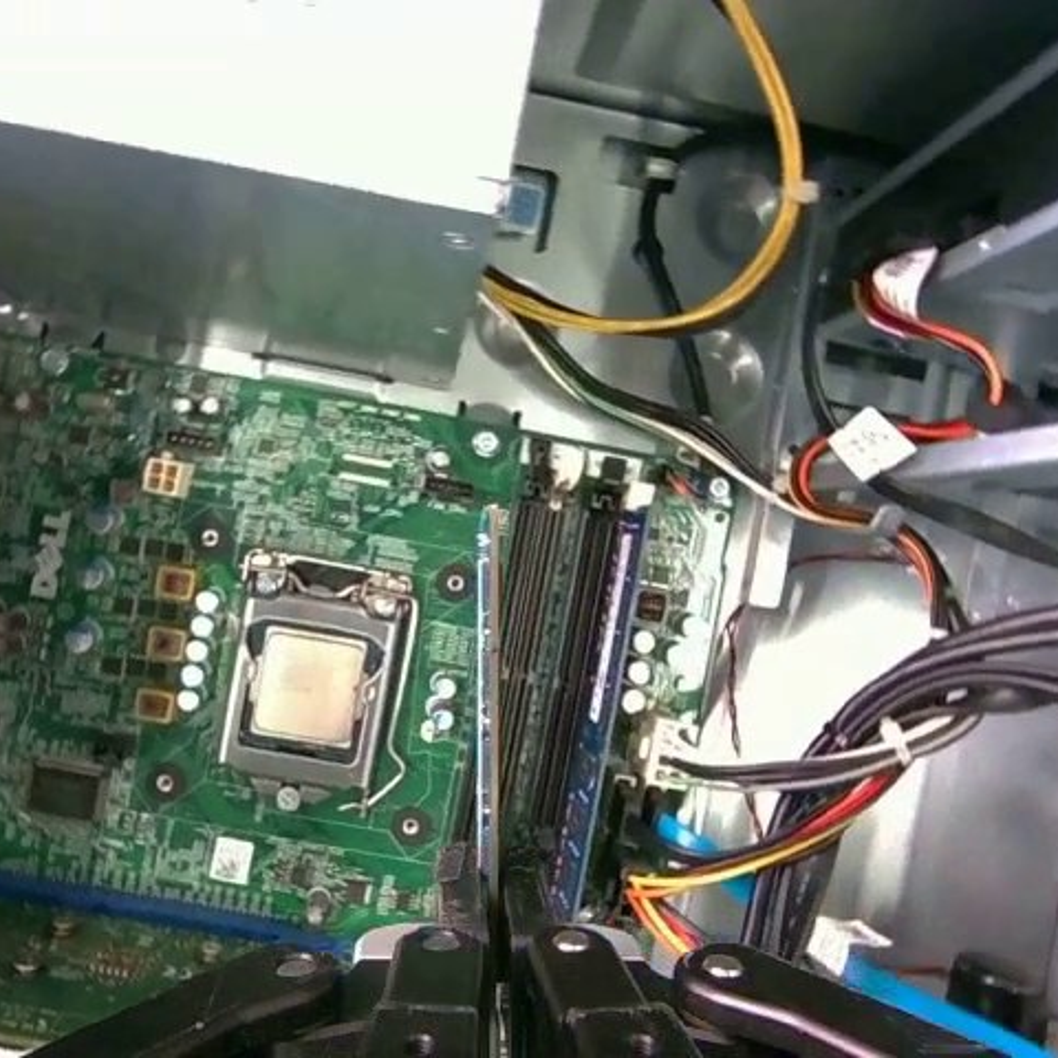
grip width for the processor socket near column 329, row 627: 49 mm
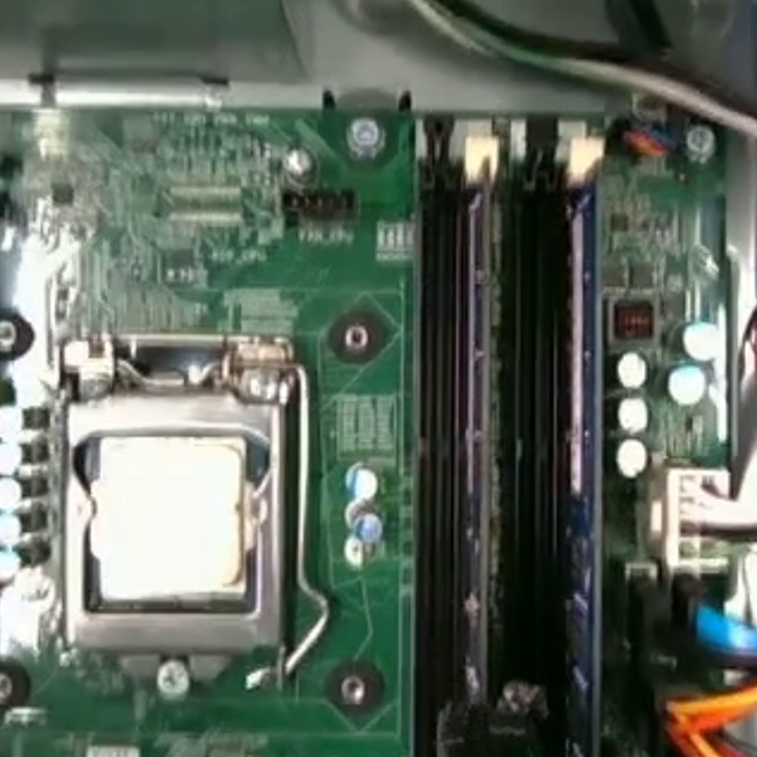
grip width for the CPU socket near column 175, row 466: 47 mm
